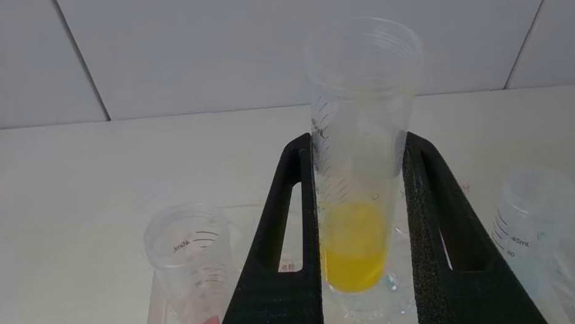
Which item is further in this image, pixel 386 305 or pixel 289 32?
pixel 289 32

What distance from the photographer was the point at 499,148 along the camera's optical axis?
1.151 feet

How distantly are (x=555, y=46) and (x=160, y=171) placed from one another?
393 millimetres

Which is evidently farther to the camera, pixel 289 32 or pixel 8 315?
pixel 289 32

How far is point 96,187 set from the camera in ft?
1.106

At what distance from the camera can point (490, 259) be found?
7.6 centimetres

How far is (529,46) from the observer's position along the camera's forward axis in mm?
369

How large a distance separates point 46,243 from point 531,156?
40.2cm

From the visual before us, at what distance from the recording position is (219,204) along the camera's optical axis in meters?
0.322

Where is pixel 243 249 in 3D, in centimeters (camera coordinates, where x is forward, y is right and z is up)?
(29.0, -3.1, -6.3)

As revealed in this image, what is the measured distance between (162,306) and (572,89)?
451mm

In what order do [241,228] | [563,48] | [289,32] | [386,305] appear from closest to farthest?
[386,305]
[241,228]
[289,32]
[563,48]

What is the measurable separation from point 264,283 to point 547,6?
1.283 ft

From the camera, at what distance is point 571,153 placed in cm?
34.3

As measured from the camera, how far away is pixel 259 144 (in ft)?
1.193

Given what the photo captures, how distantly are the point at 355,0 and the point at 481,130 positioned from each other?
6.75 inches

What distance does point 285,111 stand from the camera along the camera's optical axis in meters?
0.393

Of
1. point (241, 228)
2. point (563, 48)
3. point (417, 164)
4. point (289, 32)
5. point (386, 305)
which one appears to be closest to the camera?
point (417, 164)

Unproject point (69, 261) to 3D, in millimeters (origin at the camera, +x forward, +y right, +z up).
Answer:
(293, -151, -69)

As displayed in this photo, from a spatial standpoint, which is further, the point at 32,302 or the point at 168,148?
the point at 168,148

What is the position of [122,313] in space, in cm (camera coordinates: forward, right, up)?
(26.6, -10.4, -9.7)

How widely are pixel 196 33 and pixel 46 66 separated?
12.4cm

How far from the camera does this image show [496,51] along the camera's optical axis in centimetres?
37.0
